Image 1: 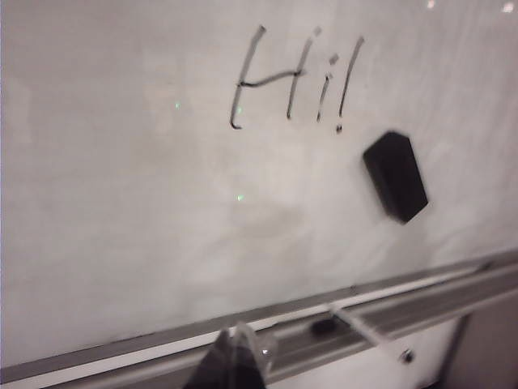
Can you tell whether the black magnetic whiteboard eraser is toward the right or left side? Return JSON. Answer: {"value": "right"}
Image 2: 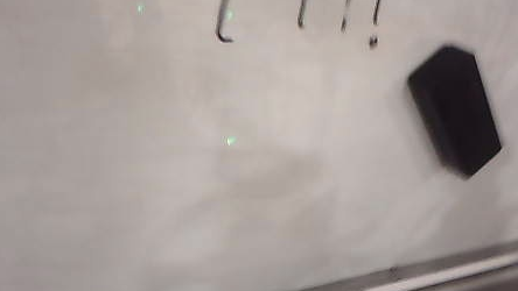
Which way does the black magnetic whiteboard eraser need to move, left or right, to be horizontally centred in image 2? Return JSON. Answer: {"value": "left"}
